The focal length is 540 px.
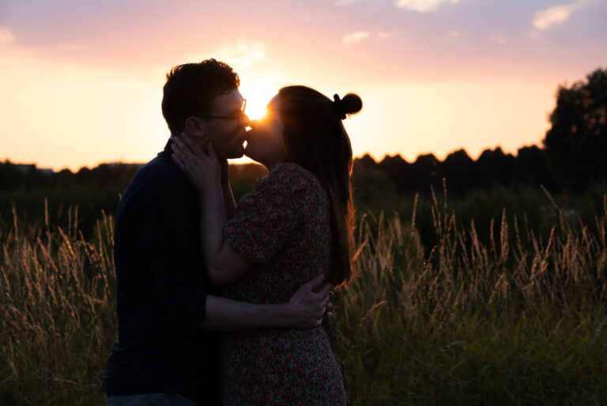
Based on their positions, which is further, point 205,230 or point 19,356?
point 19,356

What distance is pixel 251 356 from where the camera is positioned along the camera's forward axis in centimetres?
191

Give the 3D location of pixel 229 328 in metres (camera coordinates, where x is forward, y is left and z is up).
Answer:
(1.86, 0.25, -0.43)

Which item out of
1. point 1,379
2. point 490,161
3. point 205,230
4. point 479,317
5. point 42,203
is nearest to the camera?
point 205,230

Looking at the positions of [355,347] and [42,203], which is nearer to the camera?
[355,347]

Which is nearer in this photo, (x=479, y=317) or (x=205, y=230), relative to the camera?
(x=205, y=230)

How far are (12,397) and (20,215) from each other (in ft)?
25.3

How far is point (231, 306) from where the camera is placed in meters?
1.85

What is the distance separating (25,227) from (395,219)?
699cm

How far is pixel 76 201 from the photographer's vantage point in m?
11.0

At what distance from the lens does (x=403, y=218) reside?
9.53m

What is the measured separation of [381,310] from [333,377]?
3337 millimetres

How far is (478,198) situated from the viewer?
9.17 m

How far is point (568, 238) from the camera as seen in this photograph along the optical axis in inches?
204

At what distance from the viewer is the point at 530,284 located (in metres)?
4.82

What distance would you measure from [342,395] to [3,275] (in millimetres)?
4739

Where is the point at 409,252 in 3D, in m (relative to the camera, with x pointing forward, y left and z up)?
(7.04, -1.38, -0.64)

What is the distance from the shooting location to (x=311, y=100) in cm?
210

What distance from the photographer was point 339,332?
476 cm

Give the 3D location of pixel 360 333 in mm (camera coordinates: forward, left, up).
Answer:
(4730, -493, -1138)

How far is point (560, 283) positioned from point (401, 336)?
1.89 meters

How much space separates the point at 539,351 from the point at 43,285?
4258 mm

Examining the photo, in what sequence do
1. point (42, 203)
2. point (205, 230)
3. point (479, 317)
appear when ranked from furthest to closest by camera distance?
point (42, 203), point (479, 317), point (205, 230)
